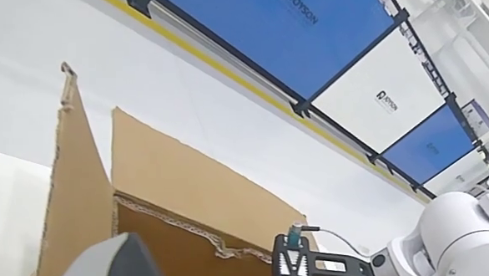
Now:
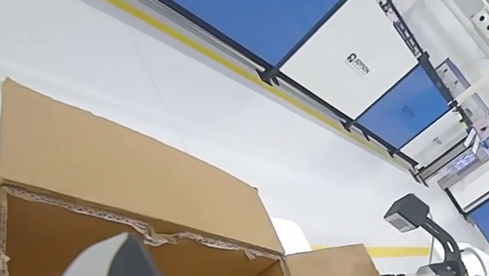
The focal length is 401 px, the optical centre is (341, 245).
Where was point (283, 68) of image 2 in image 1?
[315, 101]
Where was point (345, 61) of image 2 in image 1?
[374, 98]
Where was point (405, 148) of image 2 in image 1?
[427, 184]
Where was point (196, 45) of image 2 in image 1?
[236, 77]
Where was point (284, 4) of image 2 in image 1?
[321, 43]
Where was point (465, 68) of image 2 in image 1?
out of view
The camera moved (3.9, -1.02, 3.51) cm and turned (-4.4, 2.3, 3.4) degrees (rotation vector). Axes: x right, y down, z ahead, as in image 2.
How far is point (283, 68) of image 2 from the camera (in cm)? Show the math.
Match in image 1: (315, 101)
Lens distortion: small
With the camera's turn undone = (315, 101) rotated by (4.4, -2.3, -3.4) degrees = (288, 67)
Parallax in x = 288 - 283 = 5 px, too small to triangulate
Depth: about 318.6 cm
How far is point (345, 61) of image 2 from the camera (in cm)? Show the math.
Match in image 1: (374, 98)
Lens distortion: small
With the camera's turn undone = (374, 98) rotated by (4.4, -2.3, -3.4) degrees = (349, 61)
Parallax in x = 349 - 345 = 4 px, too small to triangulate
Depth: about 343.2 cm
